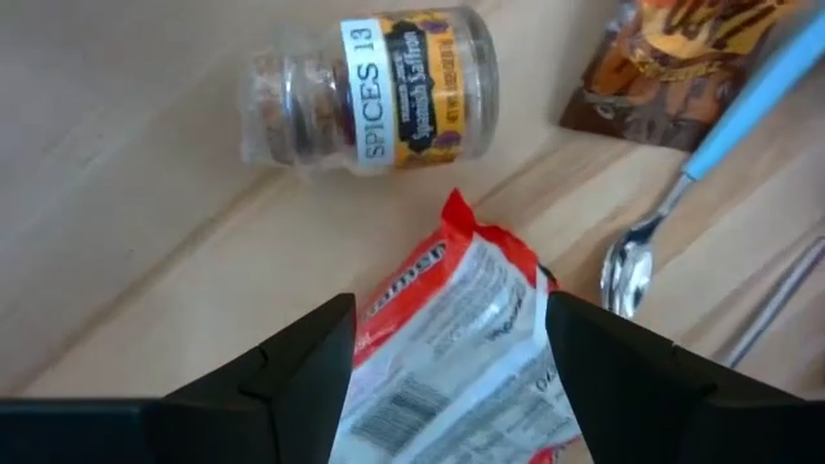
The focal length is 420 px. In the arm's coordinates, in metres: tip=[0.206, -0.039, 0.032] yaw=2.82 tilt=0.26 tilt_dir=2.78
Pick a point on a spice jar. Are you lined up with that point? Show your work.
Spice jar: at (375, 88)
Going straight down, the gripper lands at: (431, 274)
Gap right in the picture ≈ -0.018 m
Gap up in the picture ≈ 0.054 m
Picture right, in the arm's axes = (cos(yaw), sin(yaw)) = (cos(2.82), sin(2.82)) = (-0.949, 0.316)
Picture up, in the arm's axes = (-sin(yaw), cos(yaw)) = (-0.316, -0.949)
Move = gap right · picture right + gap up · picture up = -0.018 · (-0.949, 0.316) + 0.054 · (-0.316, -0.949) = (0.000, -0.057) m
Goal = tip + move = (0.206, -0.039) + (0.000, -0.057) = (0.206, -0.096) m
Length of the move = √(0.000² + (-0.057)²) = 0.057 m
Lined up (within 0.02 m)? 0.057 ≥ 0.02, so no
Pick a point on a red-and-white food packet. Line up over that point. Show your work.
Red-and-white food packet: at (451, 348)
Going straight down, the gripper lands at: (431, 274)
Gap right in the picture ≈ 0.005 m
Gap up in the picture ≈ -0.026 m
Picture right, in the arm's axes = (cos(yaw), sin(yaw)) = (cos(2.82), sin(2.82)) = (-0.949, 0.316)
Picture up, in the arm's axes = (-sin(yaw), cos(yaw)) = (-0.316, -0.949)
Move = gap right · picture right + gap up · picture up = 0.005 · (-0.949, 0.316) + (-0.026) · (-0.316, -0.949) = (0.003, 0.026) m
Goal = tip + move = (0.206, -0.039) + (0.003, 0.026) = (0.209, -0.013) m
Length of the move = √(0.003² + 0.026²) = 0.026 m
Lined up already (within 0.02 m)? 0.026 ≥ 0.02, so no
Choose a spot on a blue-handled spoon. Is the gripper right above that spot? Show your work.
Blue-handled spoon: at (717, 145)
Going straight down, the gripper lands at: (431, 274)
Gap right in the picture ≈ 0.122 m
Gap up in the picture ≈ 0.032 m
Picture right, in the arm's axes = (cos(yaw), sin(yaw)) = (cos(2.82), sin(2.82)) = (-0.949, 0.316)
Picture up, in the arm's axes = (-sin(yaw), cos(yaw)) = (-0.316, -0.949)
Move = gap right · picture right + gap up · picture up = 0.122 · (-0.949, 0.316) + 0.032 · (-0.316, -0.949) = (-0.126, 0.008) m
Goal = tip + move = (0.206, -0.039) + (-0.126, 0.008) = (0.080, -0.031) m
Length of the move = √((-0.126)² + 0.008²) = 0.126 m
Lined up (within 0.02 m)? 0.126 ≥ 0.02, so no
